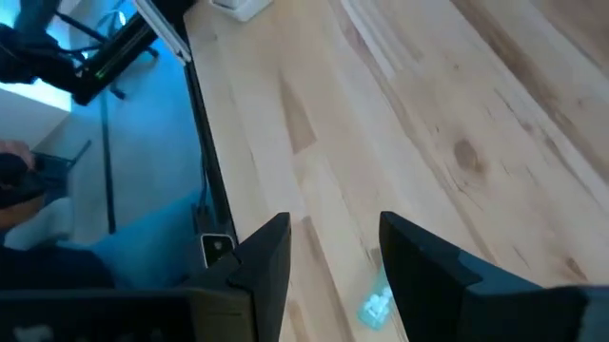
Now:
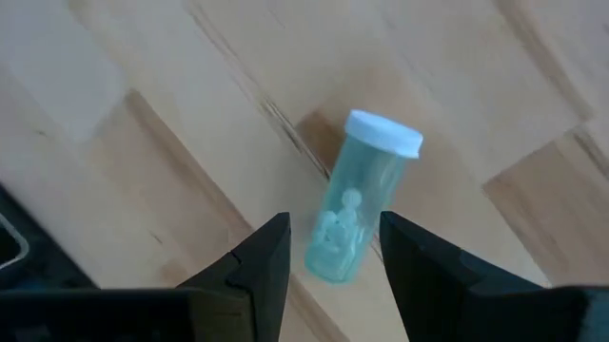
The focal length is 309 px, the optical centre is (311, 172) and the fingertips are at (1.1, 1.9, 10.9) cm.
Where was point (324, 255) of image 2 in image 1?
[368, 315]
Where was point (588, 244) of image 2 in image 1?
out of view
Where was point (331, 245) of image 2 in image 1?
[373, 312]
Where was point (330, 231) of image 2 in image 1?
[374, 305]
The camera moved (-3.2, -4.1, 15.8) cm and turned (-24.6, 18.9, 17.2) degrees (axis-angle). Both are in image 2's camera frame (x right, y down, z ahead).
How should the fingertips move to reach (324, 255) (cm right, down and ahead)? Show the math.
Match in image 1: (368, 315)
Lens distortion: small
Without the rotation = (368, 315) rotated by (24.6, -18.9, -17.2) degrees = (281, 167)
Disparity in y = 167 - 255 = -88 px
Pixels from centre = 167 - 172 = -5 px
Depth = (focal length * move down - pixels from centre * move ahead) / disparity = (309 * (-4.1) - (-5) * 15.8) / (-88) = (-1266.9 - (-79)) / (-88) = -1187.9 / (-88) = 13.5 cm
Right of the camera = (x - centre x) * depth / focal length = (324 - 311) * 13.5 / 309 = 0.6 cm
Down from the camera = (y - centre y) * depth / focal length = (255 - 172) * 13.5 / 309 = 3.6 cm
Offset = (right, down, depth) - fingertips = (0.6, 3.6, 13.5) - (1.1, 1.9, 10.9) = (-0.5, 1.7, 2.6) cm
Between the fingers? no
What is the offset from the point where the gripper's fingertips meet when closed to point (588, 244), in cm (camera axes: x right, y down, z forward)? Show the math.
Match in image 1: out of view, so can't triangulate
Depth by eye: about 11.5 cm
Right of the camera: about 10.5 cm
Down from the camera: about 2.7 cm
Offset = (right, down, depth) - fingertips = (10.5, 2.7, 11.5) - (1.1, 1.9, 10.9) = (9.4, 0.8, 0.6) cm
Between the fingers? no
